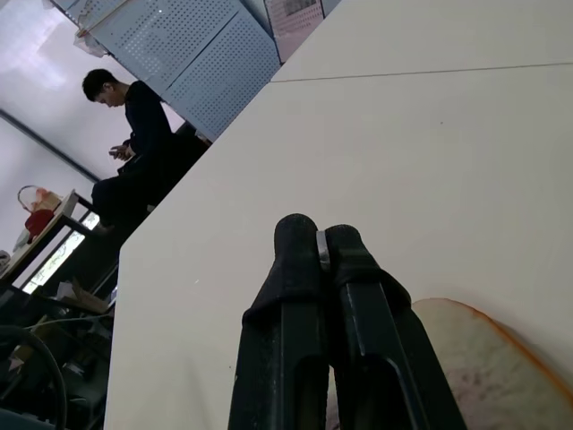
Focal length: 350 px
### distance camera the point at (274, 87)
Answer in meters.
0.603 meters

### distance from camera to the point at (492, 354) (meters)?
0.126 meters

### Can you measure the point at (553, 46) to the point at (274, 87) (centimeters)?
44.4 centimeters

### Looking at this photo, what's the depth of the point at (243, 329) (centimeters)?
6.6 centimeters

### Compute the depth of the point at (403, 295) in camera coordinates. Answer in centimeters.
7.1 centimeters

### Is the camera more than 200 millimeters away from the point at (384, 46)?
Yes

